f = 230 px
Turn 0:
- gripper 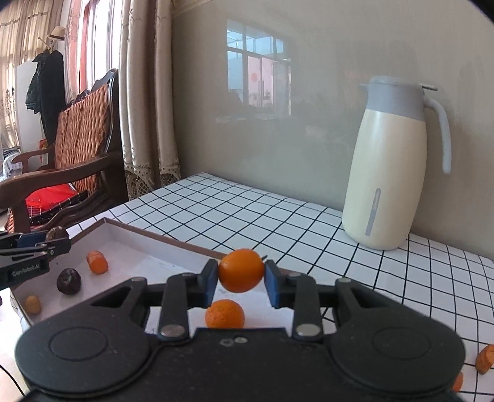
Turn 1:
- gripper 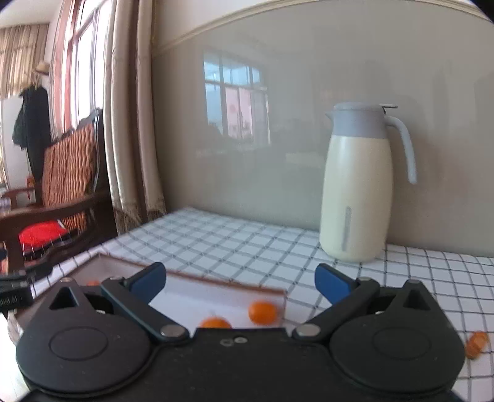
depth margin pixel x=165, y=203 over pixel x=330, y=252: 0.389 m
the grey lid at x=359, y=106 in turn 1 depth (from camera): 0.298 m
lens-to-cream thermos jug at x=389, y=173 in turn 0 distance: 0.278 m
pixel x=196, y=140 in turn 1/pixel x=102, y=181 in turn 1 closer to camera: pixel x=196, y=140 in turn 1
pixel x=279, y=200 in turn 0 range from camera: 0.501 m
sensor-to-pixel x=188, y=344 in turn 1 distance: 0.052 m
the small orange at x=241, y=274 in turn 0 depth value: 0.126 m
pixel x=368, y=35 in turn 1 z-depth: 0.309 m
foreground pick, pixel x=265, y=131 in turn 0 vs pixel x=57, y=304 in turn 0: pixel x=57, y=304 in turn 0
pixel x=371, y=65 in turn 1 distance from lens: 0.334 m
